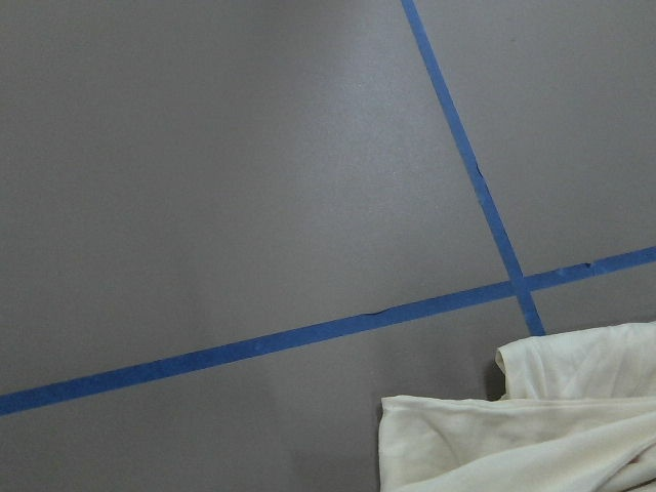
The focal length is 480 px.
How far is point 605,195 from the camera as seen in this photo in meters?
0.334

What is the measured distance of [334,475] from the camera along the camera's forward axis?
0.825 ft

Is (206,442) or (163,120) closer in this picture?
(206,442)

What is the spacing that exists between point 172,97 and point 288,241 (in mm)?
125

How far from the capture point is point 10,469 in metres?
0.232

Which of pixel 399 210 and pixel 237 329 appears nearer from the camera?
pixel 237 329

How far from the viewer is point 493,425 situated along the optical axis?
0.266 metres

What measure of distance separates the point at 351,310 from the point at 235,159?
120 mm

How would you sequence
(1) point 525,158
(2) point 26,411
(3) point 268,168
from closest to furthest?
(2) point 26,411 < (3) point 268,168 < (1) point 525,158

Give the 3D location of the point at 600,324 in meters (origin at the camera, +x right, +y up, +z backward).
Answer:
(0.172, -0.048, -0.301)

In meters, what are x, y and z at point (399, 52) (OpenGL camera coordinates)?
(0.052, 0.144, -0.350)

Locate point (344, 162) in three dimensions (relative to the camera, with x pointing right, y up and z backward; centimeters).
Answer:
(1.1, 5.7, -31.4)

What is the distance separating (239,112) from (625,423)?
0.302 m

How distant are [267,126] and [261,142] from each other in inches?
0.51

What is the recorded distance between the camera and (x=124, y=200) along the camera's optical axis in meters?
0.286

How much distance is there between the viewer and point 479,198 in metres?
0.319

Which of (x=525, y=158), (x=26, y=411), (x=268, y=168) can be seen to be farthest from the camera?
(x=525, y=158)

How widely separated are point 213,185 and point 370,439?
175 millimetres

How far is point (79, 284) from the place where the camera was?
0.266 meters

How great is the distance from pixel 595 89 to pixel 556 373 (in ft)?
0.742

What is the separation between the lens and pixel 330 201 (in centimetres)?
30.3

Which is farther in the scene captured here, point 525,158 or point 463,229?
point 525,158

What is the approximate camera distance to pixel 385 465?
0.834 feet
